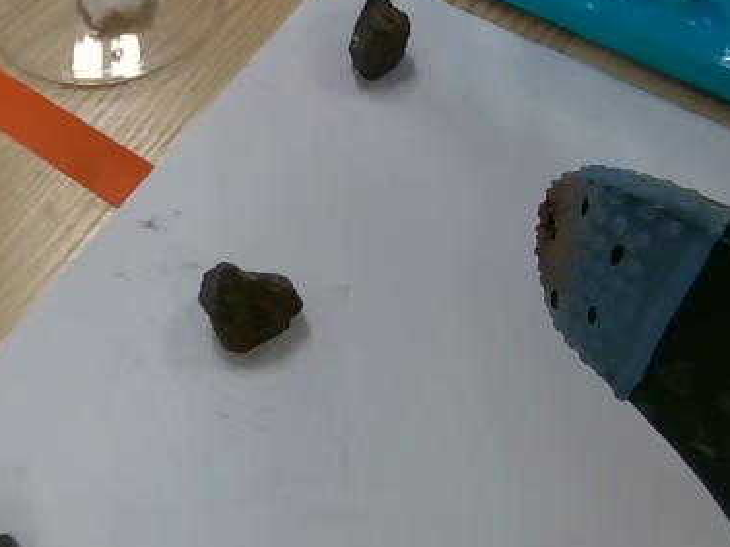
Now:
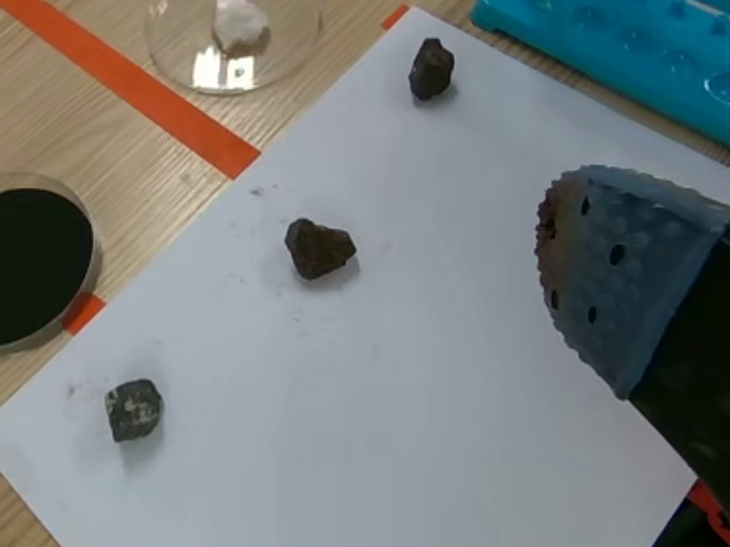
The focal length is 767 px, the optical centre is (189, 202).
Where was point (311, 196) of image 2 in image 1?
[230, 225]
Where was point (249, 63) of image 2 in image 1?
[130, 41]
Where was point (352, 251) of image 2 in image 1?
[297, 306]
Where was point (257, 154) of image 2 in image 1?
[148, 168]
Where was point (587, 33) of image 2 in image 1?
out of view
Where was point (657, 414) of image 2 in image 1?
on the gripper
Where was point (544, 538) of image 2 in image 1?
out of view
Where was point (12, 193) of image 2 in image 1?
out of view
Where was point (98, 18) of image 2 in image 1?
out of view
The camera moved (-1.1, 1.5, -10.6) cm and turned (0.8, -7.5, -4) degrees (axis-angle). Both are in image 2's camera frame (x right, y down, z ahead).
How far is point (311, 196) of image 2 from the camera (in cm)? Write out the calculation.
Match in image 1: (230, 225)
Lens distortion: small
Corrected for the turn = (230, 225) rotated by (-0.8, 7.5, 4) degrees = (330, 243)
Parallax in y = 243 - 196 = 47 px
Pixels from centre = 243 - 202 = 41 px
Depth = (focal length × move down - pixels from centre × move ahead) / parallax = (767 × 1.5 - 41 × (-10.6)) / 47 = (1150.5 - (-434.6)) / 47 = 1585.1 / 47 = 33.7 cm
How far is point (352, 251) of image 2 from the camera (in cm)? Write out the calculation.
Match in image 1: (297, 306)
Lens distortion: small
Corrected for the turn = (297, 306) rotated by (-0.8, 7.5, 4) degrees = (394, 331)
Parallax in y = 331 - 251 = 80 px
Pixels from centre = 331 - 202 = 129 px
Depth = (focal length × move down - pixels from centre × move ahead) / parallax = (767 × 1.5 - 129 × (-10.6)) / 80 = (1150.5 - (-1367.4)) / 80 = 2517.9 / 80 = 31.5 cm
